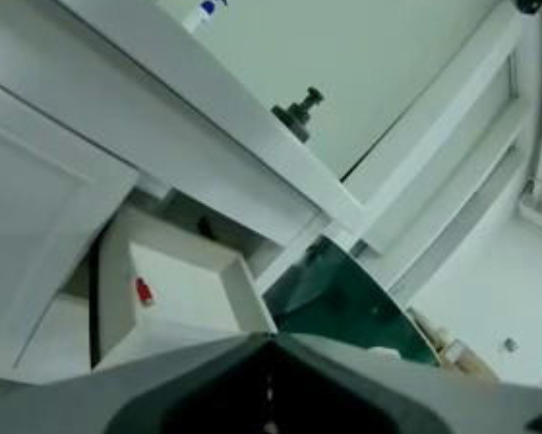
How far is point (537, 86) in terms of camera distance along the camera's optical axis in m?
1.69

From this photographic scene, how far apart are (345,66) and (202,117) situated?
3.230ft

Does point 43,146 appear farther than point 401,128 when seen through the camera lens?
No

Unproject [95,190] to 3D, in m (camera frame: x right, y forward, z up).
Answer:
(-0.193, 0.293, 0.026)

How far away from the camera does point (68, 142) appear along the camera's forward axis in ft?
0.82

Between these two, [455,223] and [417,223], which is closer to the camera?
[417,223]

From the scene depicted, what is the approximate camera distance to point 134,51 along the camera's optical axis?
203 mm

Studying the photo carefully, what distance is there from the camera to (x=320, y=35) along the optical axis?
0.94m

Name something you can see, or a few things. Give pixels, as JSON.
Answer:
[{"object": "open drawer", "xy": [169, 297]}]

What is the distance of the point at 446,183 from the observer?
204.5 centimetres

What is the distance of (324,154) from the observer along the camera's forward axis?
130.4 centimetres

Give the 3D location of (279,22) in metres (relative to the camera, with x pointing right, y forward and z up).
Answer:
(0.029, 0.849, 0.646)

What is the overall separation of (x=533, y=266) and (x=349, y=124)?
11.376 ft

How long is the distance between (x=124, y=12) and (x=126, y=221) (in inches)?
9.56

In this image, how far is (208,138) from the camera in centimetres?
32.1

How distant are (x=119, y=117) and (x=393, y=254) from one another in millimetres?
2182

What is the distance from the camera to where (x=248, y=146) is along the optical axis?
0.31 m

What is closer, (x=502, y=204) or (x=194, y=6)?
(x=194, y=6)
